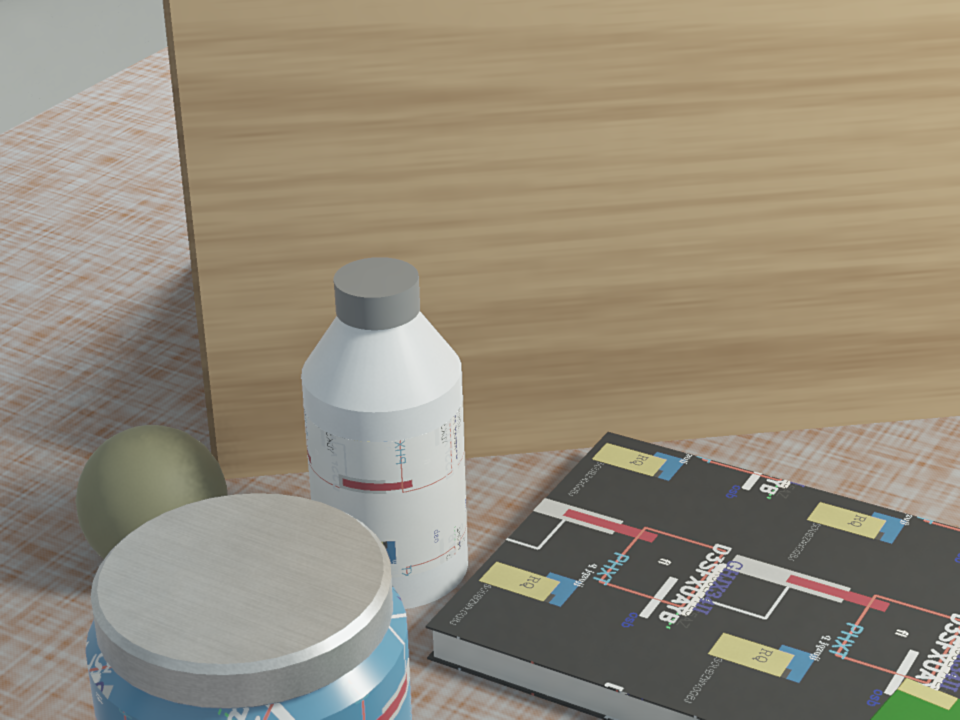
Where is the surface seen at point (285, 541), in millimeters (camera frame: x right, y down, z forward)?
(-55, 51, 586)

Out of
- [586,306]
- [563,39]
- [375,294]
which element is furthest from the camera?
[586,306]

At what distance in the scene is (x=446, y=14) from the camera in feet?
2.485

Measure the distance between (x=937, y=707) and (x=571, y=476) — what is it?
242 mm

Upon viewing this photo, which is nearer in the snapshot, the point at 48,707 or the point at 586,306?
the point at 48,707

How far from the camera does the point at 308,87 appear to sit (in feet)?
2.511

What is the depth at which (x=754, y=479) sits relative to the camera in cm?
81.0

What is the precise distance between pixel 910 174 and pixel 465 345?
0.187 m

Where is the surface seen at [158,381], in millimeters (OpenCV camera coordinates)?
(-142, 9, 915)

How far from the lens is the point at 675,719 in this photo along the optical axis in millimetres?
697

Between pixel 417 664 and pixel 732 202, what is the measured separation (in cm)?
22.0

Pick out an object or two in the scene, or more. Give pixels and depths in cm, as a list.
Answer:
- jar (249, 617): 55.6 cm

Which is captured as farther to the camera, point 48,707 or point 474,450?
point 474,450

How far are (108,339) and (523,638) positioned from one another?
0.307m

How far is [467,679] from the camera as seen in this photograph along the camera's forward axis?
733 millimetres

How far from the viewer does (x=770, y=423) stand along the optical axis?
865 mm

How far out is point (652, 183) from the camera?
2.631 ft

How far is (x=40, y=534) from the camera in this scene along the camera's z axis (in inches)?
32.13
